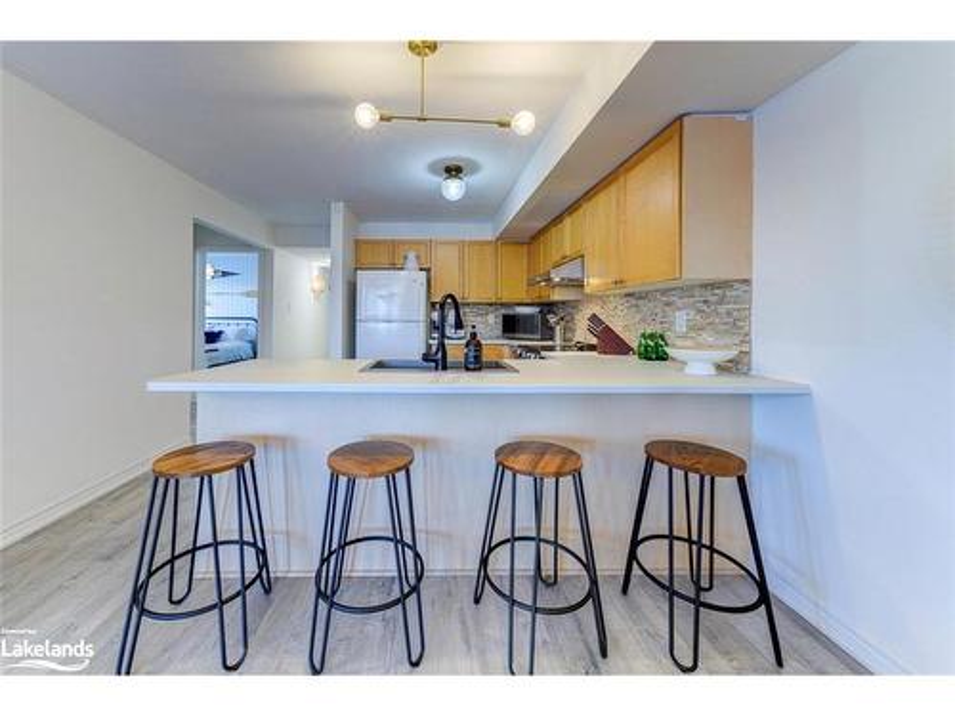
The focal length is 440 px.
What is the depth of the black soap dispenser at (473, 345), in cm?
211.5
